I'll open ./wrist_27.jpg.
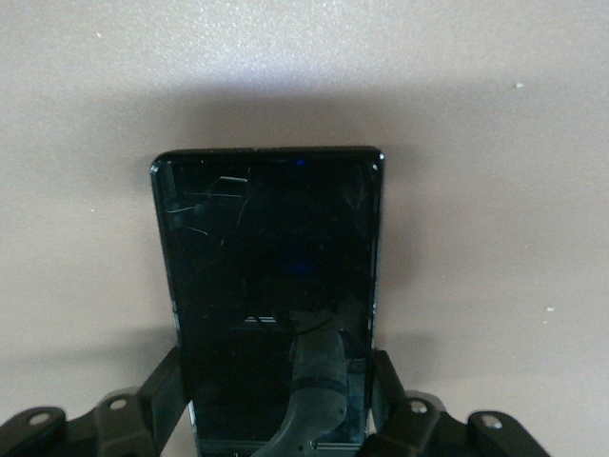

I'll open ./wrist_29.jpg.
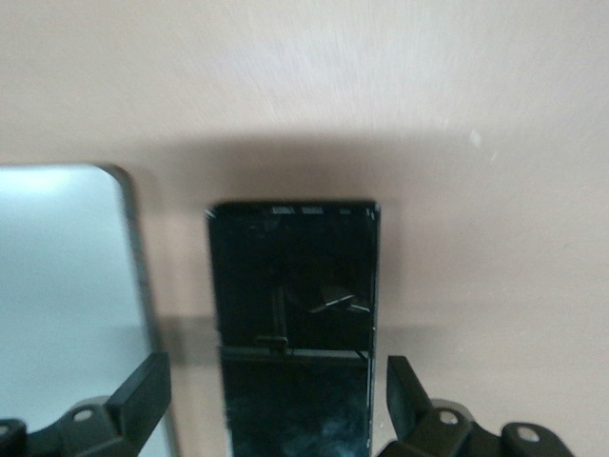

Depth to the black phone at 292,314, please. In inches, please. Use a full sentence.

The black phone at 292,314 appears at a camera distance of 5.9in.

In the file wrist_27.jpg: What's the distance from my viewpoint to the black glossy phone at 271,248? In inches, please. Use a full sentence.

From where the picture was taken, the black glossy phone at 271,248 is about 4.5in away.

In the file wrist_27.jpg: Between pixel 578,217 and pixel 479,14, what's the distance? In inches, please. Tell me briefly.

Pixel 578,217 and pixel 479,14 sit about 3.0in from each other.

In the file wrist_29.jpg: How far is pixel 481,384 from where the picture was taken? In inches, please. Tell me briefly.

The camera is separated from pixel 481,384 by 6.9in.

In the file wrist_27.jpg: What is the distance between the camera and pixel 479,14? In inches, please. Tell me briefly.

The distance from the camera to pixel 479,14 is 4.1in.

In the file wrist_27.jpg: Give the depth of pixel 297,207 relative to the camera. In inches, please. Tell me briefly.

The photo places pixel 297,207 at a depth of 4.4in.

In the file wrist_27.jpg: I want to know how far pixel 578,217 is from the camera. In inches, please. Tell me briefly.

Pixel 578,217 lies at roughly 5.0in from the camera.

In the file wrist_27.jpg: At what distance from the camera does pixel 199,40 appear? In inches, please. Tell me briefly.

The distance from the camera to pixel 199,40 is 4.1in.

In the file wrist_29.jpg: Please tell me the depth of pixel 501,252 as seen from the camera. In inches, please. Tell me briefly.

In camera coordinates, pixel 501,252 has a depth of 6.1in.

